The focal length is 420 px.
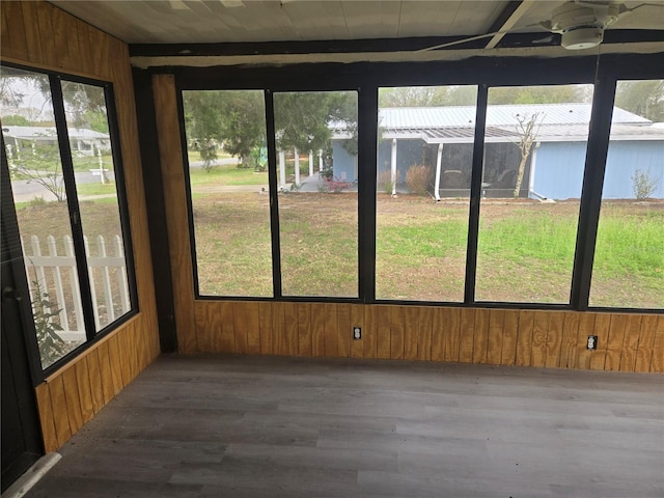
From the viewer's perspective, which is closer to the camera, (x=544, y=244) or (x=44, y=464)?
(x=44, y=464)

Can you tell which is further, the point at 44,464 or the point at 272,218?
the point at 272,218

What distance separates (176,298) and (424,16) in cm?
287

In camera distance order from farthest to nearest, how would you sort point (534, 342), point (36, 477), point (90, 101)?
point (534, 342), point (90, 101), point (36, 477)

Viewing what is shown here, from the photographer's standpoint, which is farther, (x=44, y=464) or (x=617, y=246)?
(x=617, y=246)

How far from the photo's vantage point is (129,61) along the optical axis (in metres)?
3.16

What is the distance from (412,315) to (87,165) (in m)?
2.62

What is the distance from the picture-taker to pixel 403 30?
2809 millimetres

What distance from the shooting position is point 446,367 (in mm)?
3359

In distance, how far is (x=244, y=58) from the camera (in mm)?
3150

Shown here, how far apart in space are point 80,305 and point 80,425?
76 centimetres

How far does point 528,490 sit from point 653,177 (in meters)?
2.37

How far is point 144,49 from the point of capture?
314 cm

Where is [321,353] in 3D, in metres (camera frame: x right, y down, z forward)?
(-0.09, 0.90, 3.58)

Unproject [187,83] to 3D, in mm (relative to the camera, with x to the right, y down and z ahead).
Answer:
(-1129, -1291, 3244)

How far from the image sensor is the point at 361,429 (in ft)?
8.61

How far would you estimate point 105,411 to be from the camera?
2.83 m

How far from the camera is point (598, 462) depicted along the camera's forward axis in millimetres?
2307

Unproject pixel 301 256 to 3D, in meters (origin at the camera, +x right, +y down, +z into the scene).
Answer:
(-0.26, 0.07, 3.49)

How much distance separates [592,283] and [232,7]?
3.18m

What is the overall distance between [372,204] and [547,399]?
1.88 m

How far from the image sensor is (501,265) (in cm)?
331

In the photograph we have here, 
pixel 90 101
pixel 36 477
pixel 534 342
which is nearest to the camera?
pixel 36 477
